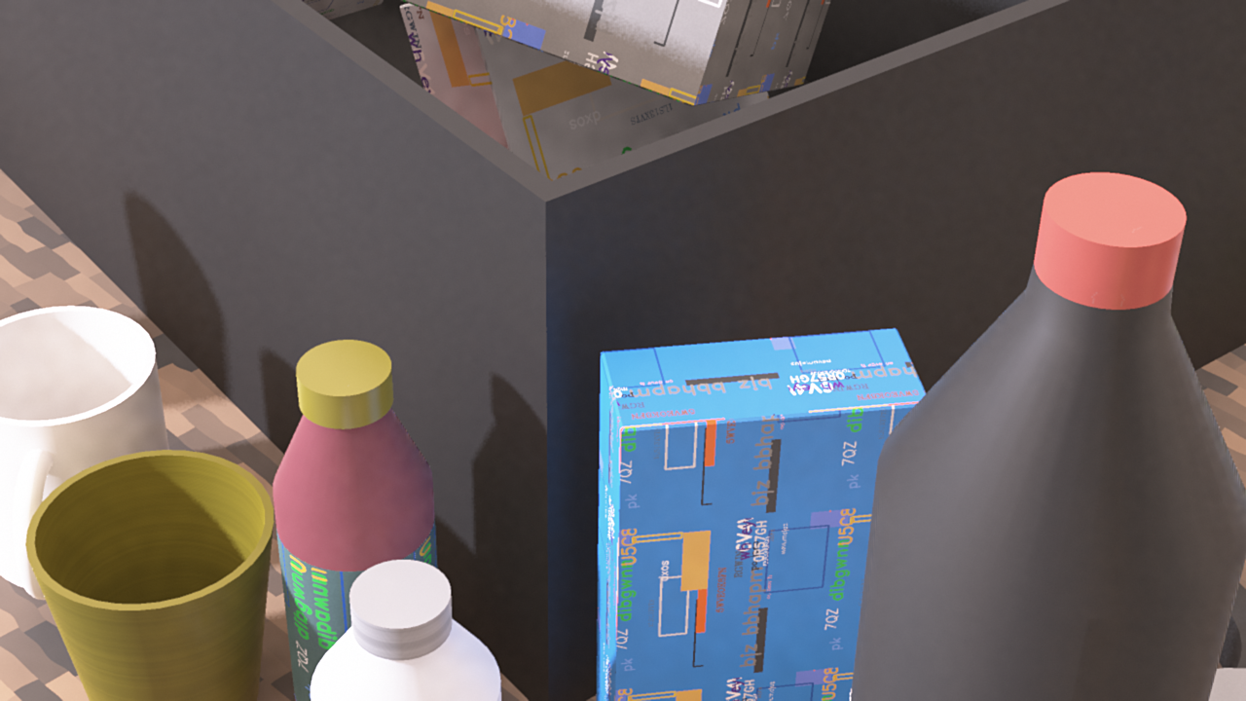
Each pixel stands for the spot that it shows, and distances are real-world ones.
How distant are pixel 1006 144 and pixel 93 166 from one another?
1.373ft

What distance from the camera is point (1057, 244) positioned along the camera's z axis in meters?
0.436

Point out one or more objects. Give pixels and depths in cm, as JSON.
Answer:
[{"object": "cup", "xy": [157, 556], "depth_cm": 74.6}]

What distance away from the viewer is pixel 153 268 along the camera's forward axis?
90.8 centimetres

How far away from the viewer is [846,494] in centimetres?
63.1

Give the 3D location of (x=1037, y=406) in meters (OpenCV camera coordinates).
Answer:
(0.091, 0.012, 0.448)

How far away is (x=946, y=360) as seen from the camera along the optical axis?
0.787m

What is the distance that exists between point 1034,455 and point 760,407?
0.558 ft

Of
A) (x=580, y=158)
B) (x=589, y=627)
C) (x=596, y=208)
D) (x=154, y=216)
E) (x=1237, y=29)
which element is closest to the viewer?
(x=596, y=208)

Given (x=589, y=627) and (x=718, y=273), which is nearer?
(x=718, y=273)

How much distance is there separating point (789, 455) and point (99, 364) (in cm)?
32.4

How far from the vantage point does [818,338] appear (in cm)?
64.1

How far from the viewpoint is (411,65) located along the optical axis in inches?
44.47

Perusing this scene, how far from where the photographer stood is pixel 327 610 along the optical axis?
0.676 meters

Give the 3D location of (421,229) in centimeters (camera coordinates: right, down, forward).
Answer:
(-6.7, -4.0, 68.2)

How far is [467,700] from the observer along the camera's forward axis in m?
0.618

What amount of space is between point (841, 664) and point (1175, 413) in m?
0.247

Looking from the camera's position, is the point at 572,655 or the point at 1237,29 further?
the point at 1237,29
